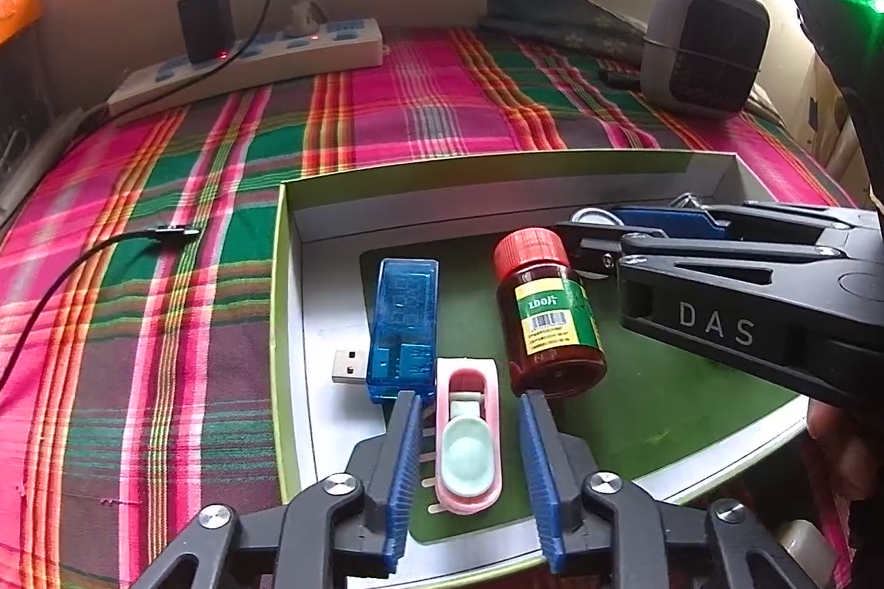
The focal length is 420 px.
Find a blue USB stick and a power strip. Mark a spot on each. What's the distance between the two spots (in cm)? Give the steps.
Blue USB stick: at (405, 313), depth ≈ 14.2 cm
Power strip: at (344, 45), depth ≈ 28.9 cm
Difference across the image ≈ 22.4 cm
Depth difference = 28.9 − 14.2 = 14.7 cm
Distance = √(difference across the image² + depth difference²) = √(22.4² + 14.7²) = 26.8 cm
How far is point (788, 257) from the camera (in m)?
0.083
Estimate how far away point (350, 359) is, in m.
0.137
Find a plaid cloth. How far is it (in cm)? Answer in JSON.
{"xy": [132, 414], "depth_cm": 12.2}
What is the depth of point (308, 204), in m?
0.164
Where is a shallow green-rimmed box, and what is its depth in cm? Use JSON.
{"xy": [674, 420], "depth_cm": 14.1}
